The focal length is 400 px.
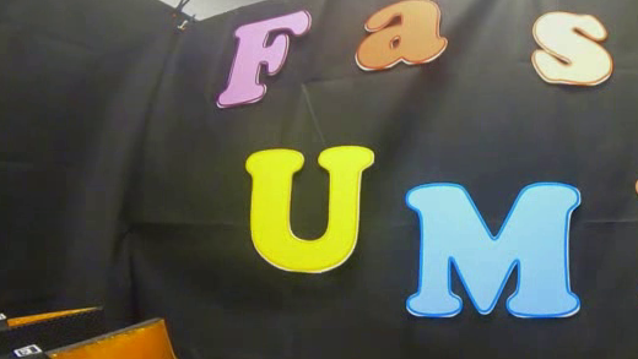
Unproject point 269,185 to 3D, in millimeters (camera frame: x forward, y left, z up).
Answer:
(1070, 136, -16)

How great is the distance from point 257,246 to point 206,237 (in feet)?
0.66

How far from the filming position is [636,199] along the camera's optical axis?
0.65m

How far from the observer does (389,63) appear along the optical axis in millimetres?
1041

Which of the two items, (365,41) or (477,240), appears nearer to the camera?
(477,240)

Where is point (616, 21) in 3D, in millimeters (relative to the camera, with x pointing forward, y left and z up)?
(793, -745, 548)

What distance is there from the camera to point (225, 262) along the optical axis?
109.2cm

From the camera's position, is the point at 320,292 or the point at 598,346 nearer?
the point at 598,346

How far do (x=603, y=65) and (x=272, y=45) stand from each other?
0.98 m

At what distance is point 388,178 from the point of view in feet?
3.08

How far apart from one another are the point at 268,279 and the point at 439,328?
467 millimetres

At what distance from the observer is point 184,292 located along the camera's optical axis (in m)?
1.15

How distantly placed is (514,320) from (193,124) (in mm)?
1170

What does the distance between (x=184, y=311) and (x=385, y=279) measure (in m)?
0.68

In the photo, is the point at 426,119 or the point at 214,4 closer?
the point at 426,119

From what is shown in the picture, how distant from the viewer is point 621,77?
0.74 metres

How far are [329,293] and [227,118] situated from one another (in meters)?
0.68

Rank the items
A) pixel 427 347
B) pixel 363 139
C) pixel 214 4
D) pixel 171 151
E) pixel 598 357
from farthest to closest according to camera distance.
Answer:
pixel 214 4 > pixel 171 151 > pixel 363 139 > pixel 427 347 > pixel 598 357

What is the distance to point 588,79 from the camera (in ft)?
2.58

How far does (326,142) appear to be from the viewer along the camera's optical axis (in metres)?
1.05

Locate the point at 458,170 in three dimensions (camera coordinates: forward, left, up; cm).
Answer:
(86.3, -31.5, 2.5)

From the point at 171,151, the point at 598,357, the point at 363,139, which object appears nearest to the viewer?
the point at 598,357

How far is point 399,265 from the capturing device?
0.87m
